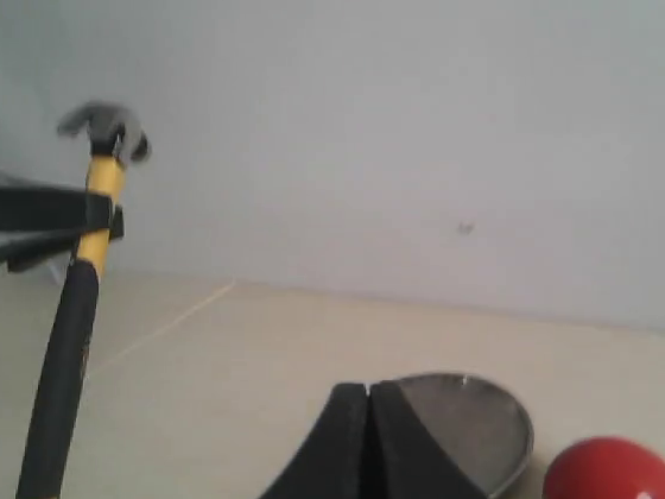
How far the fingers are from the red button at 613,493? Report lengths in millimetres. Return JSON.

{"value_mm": 326}

